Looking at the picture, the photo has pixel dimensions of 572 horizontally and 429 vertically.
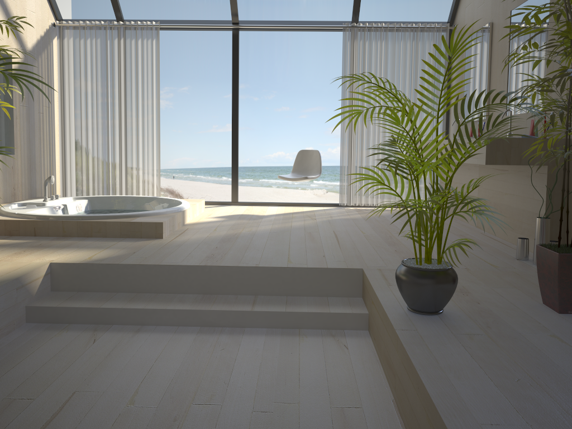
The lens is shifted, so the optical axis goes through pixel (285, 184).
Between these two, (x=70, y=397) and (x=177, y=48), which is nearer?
(x=70, y=397)

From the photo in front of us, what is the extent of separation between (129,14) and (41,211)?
11859 mm

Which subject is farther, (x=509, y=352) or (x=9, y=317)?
(x=9, y=317)

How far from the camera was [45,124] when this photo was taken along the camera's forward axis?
5510mm

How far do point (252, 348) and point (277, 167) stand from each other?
13.8 m

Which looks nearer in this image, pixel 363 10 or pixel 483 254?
pixel 483 254

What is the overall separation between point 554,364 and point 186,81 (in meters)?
14.9

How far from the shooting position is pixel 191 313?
263 cm

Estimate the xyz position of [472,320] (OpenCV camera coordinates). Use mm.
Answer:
(761, 553, 2019)

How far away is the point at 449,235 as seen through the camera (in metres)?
4.01

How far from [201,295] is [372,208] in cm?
330

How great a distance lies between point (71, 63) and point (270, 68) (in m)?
10.6

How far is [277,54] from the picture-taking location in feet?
52.0

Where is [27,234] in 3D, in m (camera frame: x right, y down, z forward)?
(-1.95, 0.38, 3.73)

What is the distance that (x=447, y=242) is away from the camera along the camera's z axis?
12.2 ft

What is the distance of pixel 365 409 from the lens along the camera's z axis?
1823mm

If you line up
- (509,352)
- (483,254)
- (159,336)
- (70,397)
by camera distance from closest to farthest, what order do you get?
1. (509,352)
2. (70,397)
3. (159,336)
4. (483,254)

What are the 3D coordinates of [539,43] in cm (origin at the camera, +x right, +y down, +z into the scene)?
(185, -103, 360)

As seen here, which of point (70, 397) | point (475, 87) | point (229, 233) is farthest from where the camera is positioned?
point (475, 87)

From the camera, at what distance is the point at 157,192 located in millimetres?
5811

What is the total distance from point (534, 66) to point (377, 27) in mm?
3503

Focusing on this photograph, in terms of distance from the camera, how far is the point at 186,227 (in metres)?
4.23

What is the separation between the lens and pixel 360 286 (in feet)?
9.41
